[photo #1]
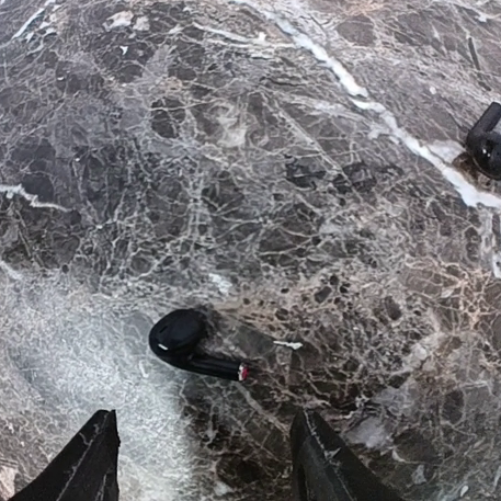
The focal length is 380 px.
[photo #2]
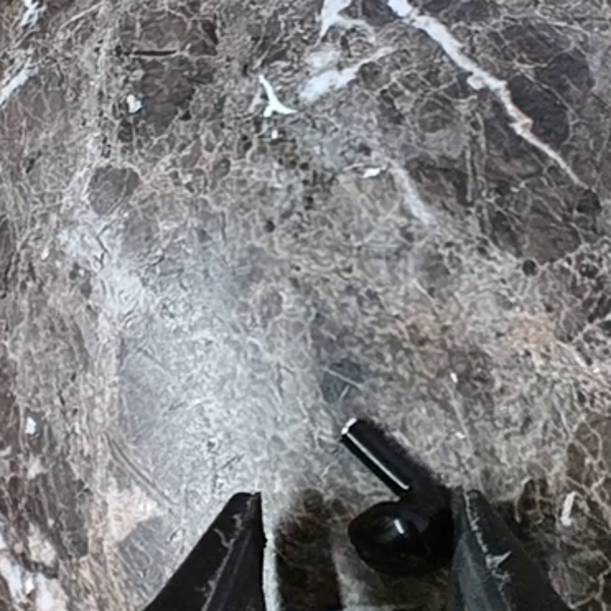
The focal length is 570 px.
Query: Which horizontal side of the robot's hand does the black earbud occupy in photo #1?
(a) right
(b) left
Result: a
